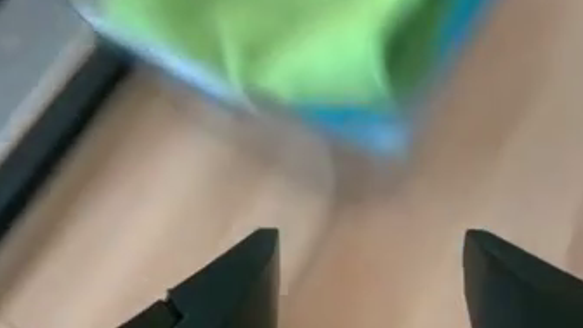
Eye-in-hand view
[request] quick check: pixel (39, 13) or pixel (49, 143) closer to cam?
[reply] Pixel (49, 143).
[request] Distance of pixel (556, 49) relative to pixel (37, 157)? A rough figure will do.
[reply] ~0.26 m.
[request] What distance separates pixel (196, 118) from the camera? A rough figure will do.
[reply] ~0.29 m.
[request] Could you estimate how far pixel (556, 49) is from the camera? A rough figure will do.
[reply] ~0.27 m.
